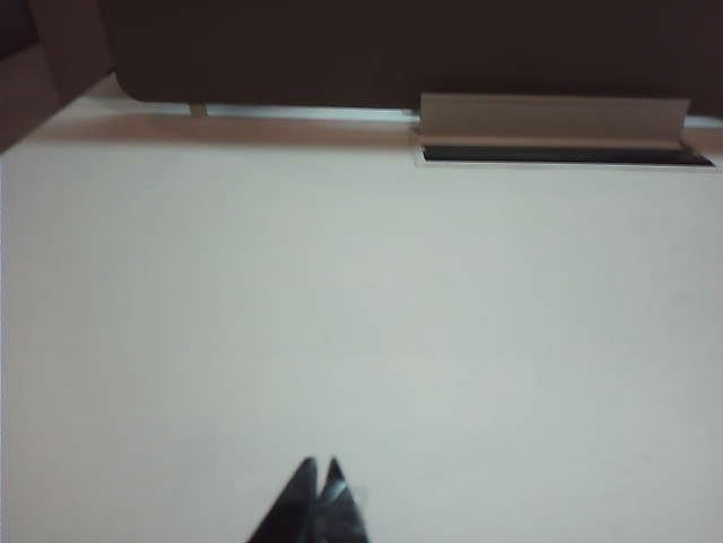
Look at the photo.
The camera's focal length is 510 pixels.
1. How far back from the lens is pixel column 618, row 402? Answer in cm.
33.7cm
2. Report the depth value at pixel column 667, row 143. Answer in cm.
72.6cm
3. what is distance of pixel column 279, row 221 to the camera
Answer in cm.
51.9cm
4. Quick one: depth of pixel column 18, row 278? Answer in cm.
42.7cm
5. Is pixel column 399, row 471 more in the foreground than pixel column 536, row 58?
yes
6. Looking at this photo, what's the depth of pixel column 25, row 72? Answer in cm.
201.2cm
